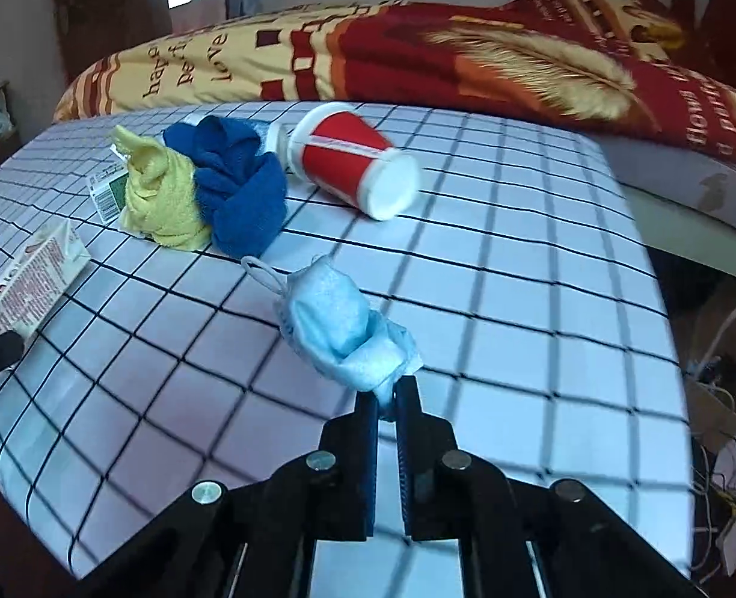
The depth at the red-and-yellow quilt at (439, 52) is 40.2 cm.
The red paper cup at (352, 163) is at a depth of 22.0 cm.
In camera coordinates, the point at (525, 375) has a depth of 16.1 cm.
The real-world distance between the point at (424, 266) and the red paper cup at (352, 163) is approximately 7.8 cm.
Given the point at (235, 522) and the crumpled light-blue face mask at (346, 329), the farther one from the lens is the crumpled light-blue face mask at (346, 329).
The 3D distance between the point at (235, 522) and the red-and-yellow quilt at (439, 52) comes to 51.7 cm.
